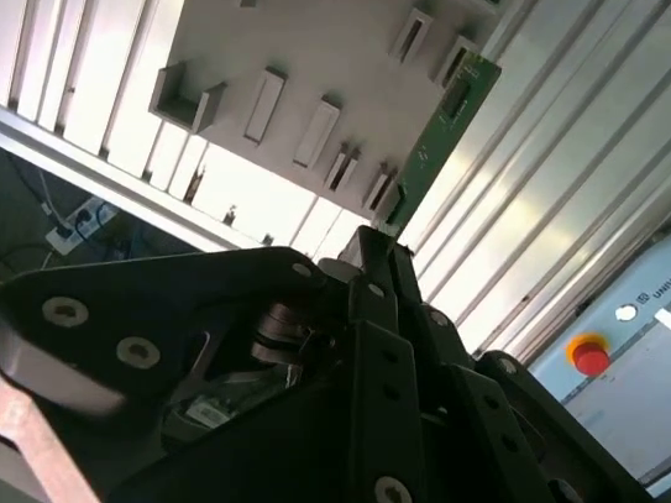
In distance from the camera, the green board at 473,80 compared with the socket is closer.
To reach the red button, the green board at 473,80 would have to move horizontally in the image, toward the right.
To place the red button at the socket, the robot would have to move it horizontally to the left in the image.
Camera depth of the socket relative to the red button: farther.
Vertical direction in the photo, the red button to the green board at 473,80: up.
